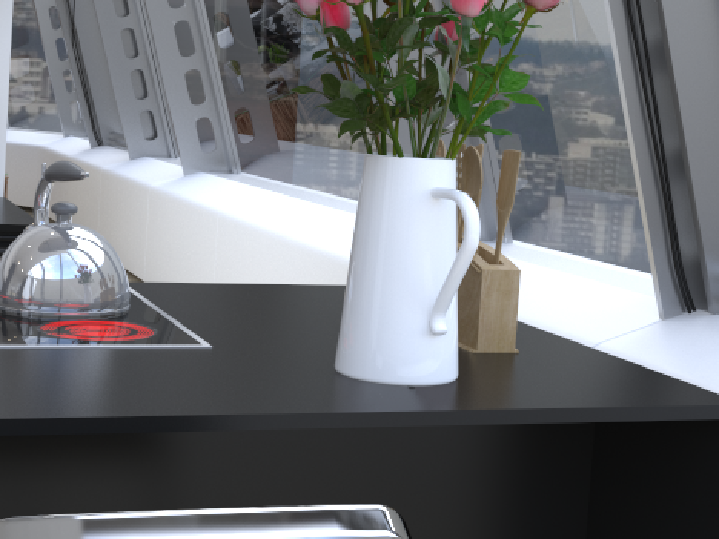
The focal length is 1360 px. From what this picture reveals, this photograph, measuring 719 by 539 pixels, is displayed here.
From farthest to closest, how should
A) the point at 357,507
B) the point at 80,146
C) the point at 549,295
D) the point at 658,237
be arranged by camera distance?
1. the point at 80,146
2. the point at 549,295
3. the point at 658,237
4. the point at 357,507

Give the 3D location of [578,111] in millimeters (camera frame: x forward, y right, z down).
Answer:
(4250, 681, -494)

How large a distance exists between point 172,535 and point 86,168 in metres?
9.16

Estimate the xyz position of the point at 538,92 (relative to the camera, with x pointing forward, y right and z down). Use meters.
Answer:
(4.46, 0.58, -0.58)

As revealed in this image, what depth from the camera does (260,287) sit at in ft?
8.24

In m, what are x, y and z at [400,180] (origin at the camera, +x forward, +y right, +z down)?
(1.71, 0.05, -0.11)

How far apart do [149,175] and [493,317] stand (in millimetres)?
6731

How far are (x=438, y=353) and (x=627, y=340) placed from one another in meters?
1.80

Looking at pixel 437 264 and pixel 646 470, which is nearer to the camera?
pixel 437 264

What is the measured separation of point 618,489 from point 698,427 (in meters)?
0.22

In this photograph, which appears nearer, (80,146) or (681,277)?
(681,277)

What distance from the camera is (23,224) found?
333 centimetres

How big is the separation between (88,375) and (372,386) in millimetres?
351

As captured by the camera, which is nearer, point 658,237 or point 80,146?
point 658,237

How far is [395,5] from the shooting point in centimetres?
175

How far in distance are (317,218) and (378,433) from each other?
13.1 ft

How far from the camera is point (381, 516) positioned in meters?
1.21

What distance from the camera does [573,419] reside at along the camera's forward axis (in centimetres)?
167

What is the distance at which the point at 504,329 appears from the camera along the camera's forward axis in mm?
2010

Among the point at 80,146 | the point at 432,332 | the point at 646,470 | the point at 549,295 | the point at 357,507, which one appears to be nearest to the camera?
the point at 357,507

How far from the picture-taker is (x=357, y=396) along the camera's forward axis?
165 centimetres

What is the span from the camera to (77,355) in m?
1.77

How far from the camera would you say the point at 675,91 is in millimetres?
3359
